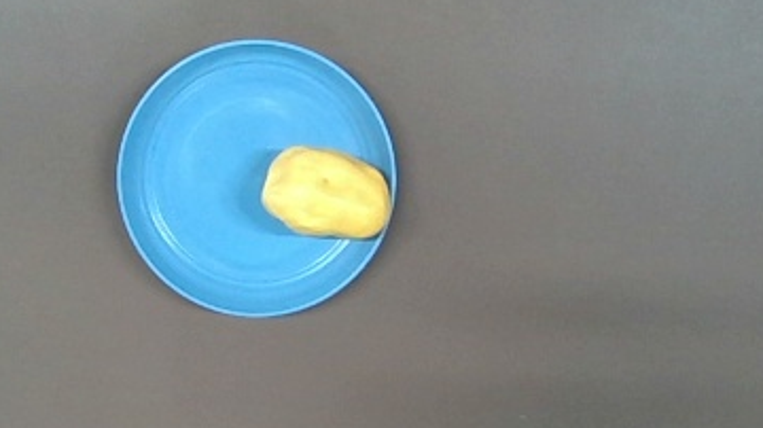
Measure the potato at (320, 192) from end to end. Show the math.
Real span ≈ 8.7 cm
Opposite edges: (264, 185), (391, 201)
Span in pixels = √((391 − 264)² + (201 − 185)²) = 128 px
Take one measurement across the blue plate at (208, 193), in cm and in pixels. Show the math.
Real span ≈ 20.1 cm
Opposite edges: (212, 310), (299, 47)
Span in pixels = √((299 − 212)² + (310 − 47)²) = 277 px
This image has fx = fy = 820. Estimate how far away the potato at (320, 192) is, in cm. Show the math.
Distance = focal length × real span / span in pixels = 820 × 8.7 / 128 = 55.7 cm
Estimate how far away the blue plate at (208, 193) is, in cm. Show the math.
Distance = focal length × real span / span in pixels = 820 × 20.1 / 277 = 59.5 cm
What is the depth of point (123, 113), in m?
0.601
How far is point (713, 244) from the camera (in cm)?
61.9
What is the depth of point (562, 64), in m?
0.594
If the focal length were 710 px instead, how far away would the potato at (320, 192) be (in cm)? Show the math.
Distance = focal length × real span / span in pixels = 710 × 8.7 / 128 = 48.3 cm
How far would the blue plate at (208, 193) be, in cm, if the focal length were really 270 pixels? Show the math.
Distance = focal length × real span / span in pixels = 270 × 20.1 / 277 = 19.6 cm
